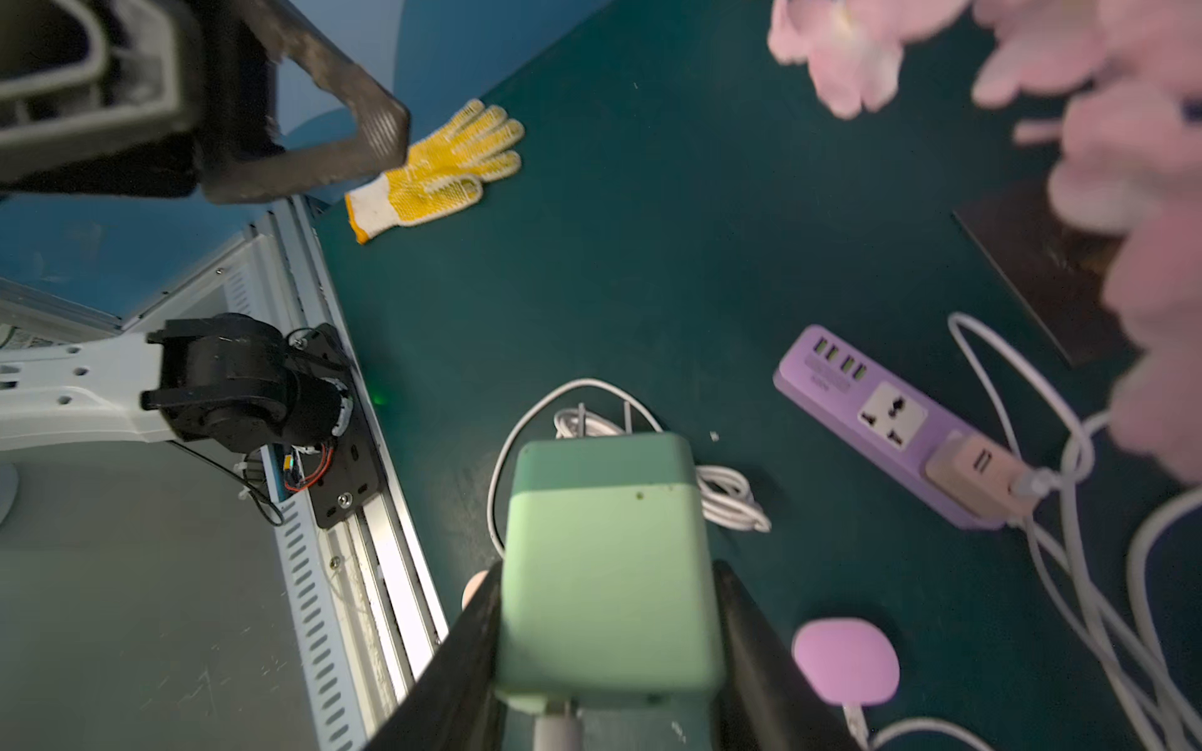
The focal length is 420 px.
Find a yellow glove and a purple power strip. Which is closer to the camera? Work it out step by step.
Yellow glove: pixel (442, 170), depth ≈ 52.0 cm
Purple power strip: pixel (899, 417), depth ≈ 30.0 cm
Comparison: 30.0 < 52.0
Closer: purple power strip
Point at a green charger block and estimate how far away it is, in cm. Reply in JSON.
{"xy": [612, 560], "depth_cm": 8.0}
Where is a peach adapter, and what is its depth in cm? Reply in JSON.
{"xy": [976, 471], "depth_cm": 25.7}
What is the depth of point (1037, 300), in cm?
33.0
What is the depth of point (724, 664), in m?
0.074
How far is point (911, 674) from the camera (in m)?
0.276
